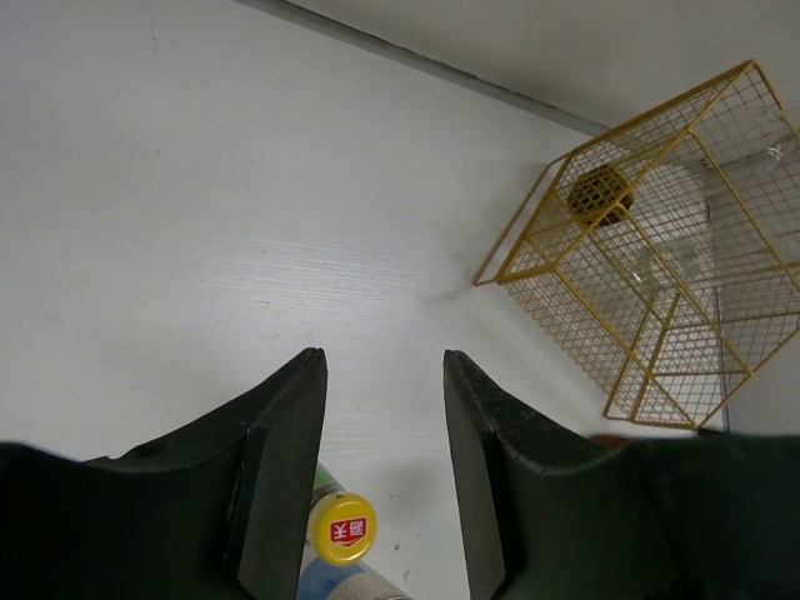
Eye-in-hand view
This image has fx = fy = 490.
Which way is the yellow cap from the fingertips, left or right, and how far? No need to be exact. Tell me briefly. 23 mm left.
